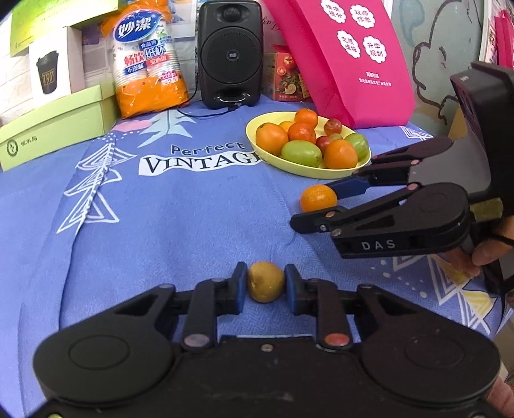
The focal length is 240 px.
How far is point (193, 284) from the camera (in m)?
0.155
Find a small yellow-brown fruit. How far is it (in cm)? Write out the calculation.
Pixel: (266, 281)
Opposite edges: (266, 261), (266, 303)
Size in pixels = 303 - 261 = 42 px
Actual size ≈ 2.6 cm
Depth = focal length * actual size / size in pixels = 240 * 2.6 / 42 = 14.9 cm
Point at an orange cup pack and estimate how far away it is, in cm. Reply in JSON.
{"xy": [146, 61], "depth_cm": 35.6}
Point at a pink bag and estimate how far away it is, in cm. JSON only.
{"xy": [347, 58], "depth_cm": 38.5}
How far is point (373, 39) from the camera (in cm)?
41.6
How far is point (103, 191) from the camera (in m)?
0.223
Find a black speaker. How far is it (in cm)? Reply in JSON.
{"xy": [230, 53], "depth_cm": 37.4}
